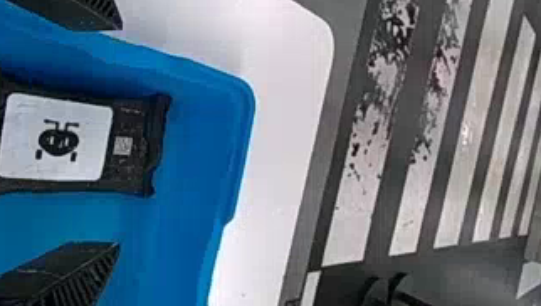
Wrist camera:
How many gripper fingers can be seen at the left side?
Two
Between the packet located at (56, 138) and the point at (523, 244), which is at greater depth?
point at (523, 244)
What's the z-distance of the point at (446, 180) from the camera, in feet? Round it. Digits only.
9
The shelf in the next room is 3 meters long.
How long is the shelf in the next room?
The shelf in the next room is 3 meters long.
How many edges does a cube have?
A cube has twelve edges.
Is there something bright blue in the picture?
Yes
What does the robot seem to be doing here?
Picking up or placing a black-and-white item
